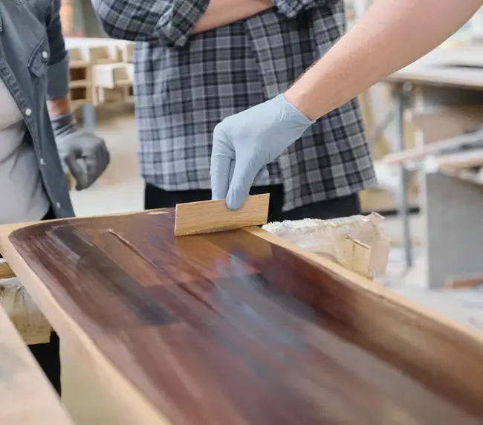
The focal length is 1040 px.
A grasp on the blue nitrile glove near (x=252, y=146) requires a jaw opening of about 9 centimetres.
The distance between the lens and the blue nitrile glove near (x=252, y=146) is 149 centimetres.
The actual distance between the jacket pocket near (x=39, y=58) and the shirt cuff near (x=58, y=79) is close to 17 centimetres.
